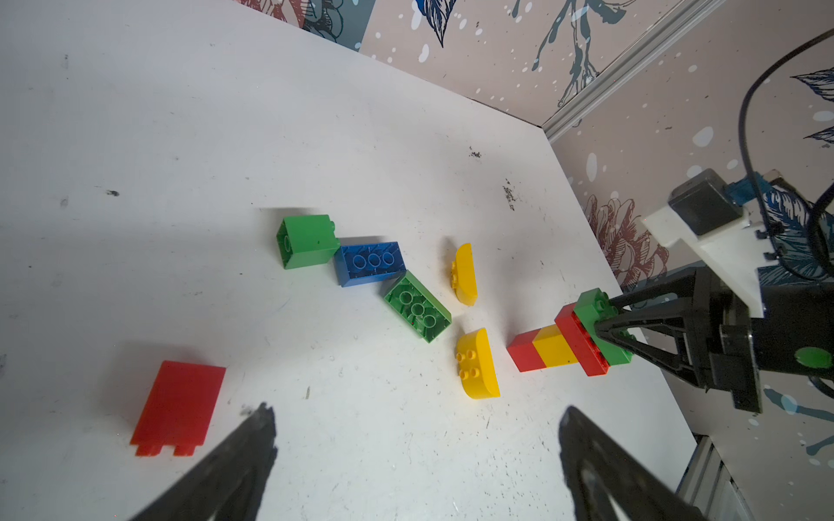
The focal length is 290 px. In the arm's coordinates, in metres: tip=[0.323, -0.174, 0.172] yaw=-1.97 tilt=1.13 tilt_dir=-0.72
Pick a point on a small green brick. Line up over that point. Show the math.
Small green brick: at (595, 310)
Going straight down, the gripper lands at: (291, 438)
Offset right in the image: about 0.234 m
Offset up in the image: about 0.099 m
Image right, in the arm's axes = (cos(yaw), sin(yaw)) = (cos(-1.97), sin(-1.97)) = (-0.389, -0.921)
Image up, in the arm's axes = (-sin(yaw), cos(yaw)) = (0.921, -0.389)
Move = offset right * image right + offset up * image up = 0.234 * (-0.389, -0.921) + 0.099 * (0.921, -0.389) = (0.000, -0.254) m
Goal = tip + move = (0.323, -0.174) + (0.000, -0.254) = (0.323, -0.428) m
Length of the move = sqrt(0.000^2 + (-0.254)^2) = 0.254 m
Lined up before moving (within 0.02 m)? 0.254 >= 0.02, so no
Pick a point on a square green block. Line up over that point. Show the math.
Square green block: at (308, 243)
Going straight down, the gripper lands at: (291, 438)
Offset right in the image: about -0.022 m (as if seen from straight overhead; perspective puts the point's pixel right of the landing spot)
Offset up in the image: about 0.126 m
Image right, in the arm's axes = (cos(yaw), sin(yaw)) = (cos(-1.97), sin(-1.97)) = (-0.389, -0.921)
Image up, in the arm's axes = (-sin(yaw), cos(yaw)) = (0.921, -0.389)
Move = offset right * image right + offset up * image up = -0.022 * (-0.389, -0.921) + 0.126 * (0.921, -0.389) = (0.125, -0.029) m
Goal = tip + move = (0.323, -0.174) + (0.125, -0.029) = (0.448, -0.203) m
Length of the move = sqrt(0.125^2 + (-0.029)^2) = 0.128 m
Lined up before moving (within 0.02 m)? 0.128 >= 0.02, so no
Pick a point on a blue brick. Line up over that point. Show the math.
Blue brick: at (366, 263)
Going straight down, the gripper lands at: (291, 438)
Offset right in the image: about 0.036 m
Offset up in the image: about 0.134 m
Image right, in the arm's axes = (cos(yaw), sin(yaw)) = (cos(-1.97), sin(-1.97)) = (-0.389, -0.921)
Image up, in the arm's axes = (-sin(yaw), cos(yaw)) = (0.921, -0.389)
Move = offset right * image right + offset up * image up = 0.036 * (-0.389, -0.921) + 0.134 * (0.921, -0.389) = (0.109, -0.085) m
Goal = tip + move = (0.323, -0.174) + (0.109, -0.085) = (0.432, -0.259) m
Length of the move = sqrt(0.109^2 + (-0.085)^2) = 0.138 m
Lined up before moving (within 0.02 m)? 0.138 >= 0.02, so no
